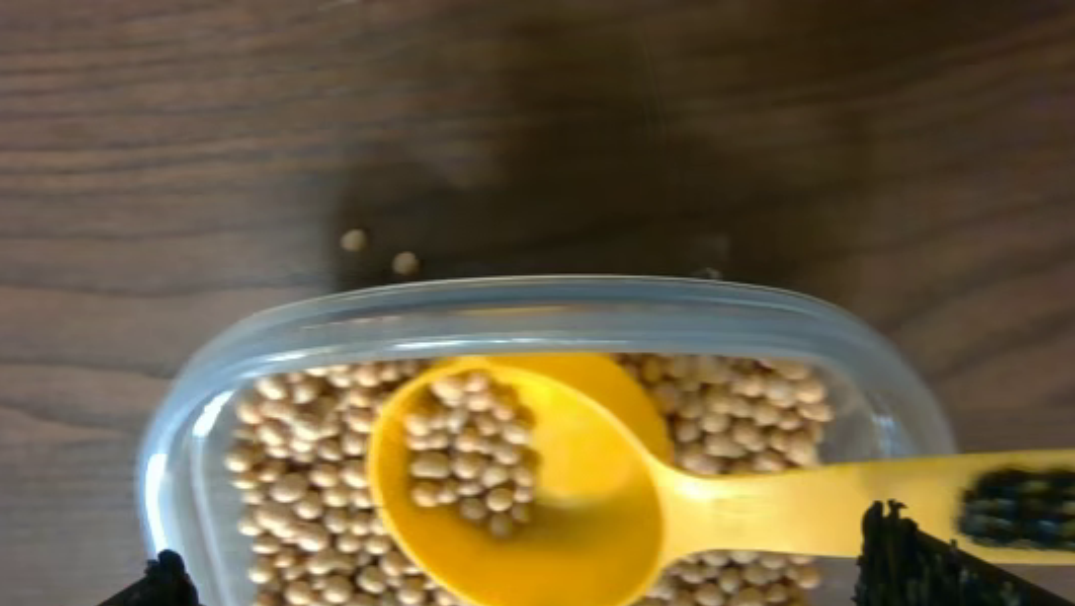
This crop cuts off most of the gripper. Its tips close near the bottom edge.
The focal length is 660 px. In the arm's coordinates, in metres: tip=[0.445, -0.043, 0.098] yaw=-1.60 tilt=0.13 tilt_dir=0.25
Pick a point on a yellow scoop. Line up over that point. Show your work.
Yellow scoop: pixel (630, 513)
Spot straight below the gripper: (517, 429)
Offset right in the image ~ 0.025 m
Offset up in the image ~ -0.013 m
Image right, in the arm's axes = (cos(yaw), sin(yaw)) = (cos(-1.60), sin(-1.60)) = (-0.029, -1.000)
Image up, in the arm's axes = (-sin(yaw), cos(yaw)) = (1.000, -0.029)
Move = offset right * image right + offset up * image up = 0.025 * (-0.029, -1.000) + (-0.013) * (1.000, -0.029) = (-0.014, -0.025) m
Goal = tip + move = (0.445, -0.043) + (-0.014, -0.025) = (0.431, -0.068) m
Distance to move = sqrt((-0.014)**2 + (-0.025)**2) = 0.029 m
Already lined up (within 0.02 m)? 0.029 >= 0.02, so no
